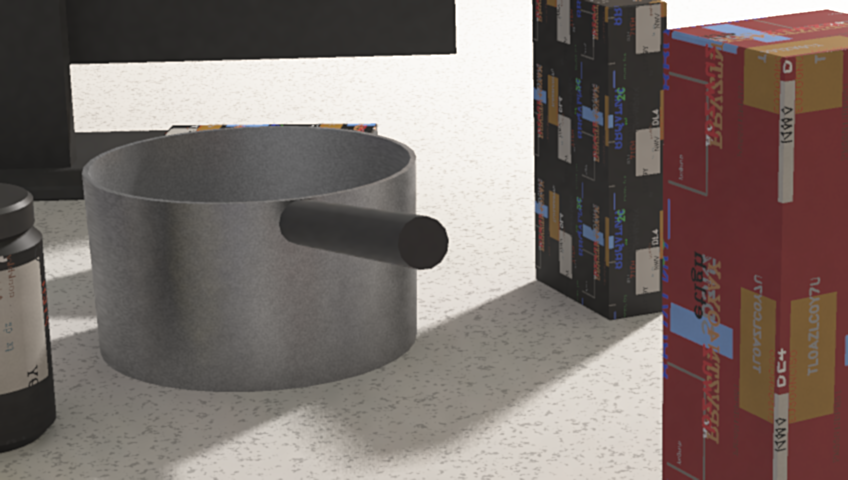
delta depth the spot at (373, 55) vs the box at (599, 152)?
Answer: approx. 35.2 cm
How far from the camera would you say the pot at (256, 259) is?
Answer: approx. 99.0 cm
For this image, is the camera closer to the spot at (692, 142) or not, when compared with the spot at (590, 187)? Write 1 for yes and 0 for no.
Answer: 1
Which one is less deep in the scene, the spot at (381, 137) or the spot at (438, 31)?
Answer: the spot at (381, 137)
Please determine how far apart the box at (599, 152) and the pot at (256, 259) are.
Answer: approx. 20.4 cm
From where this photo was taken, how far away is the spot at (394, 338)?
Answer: approx. 104.5 cm
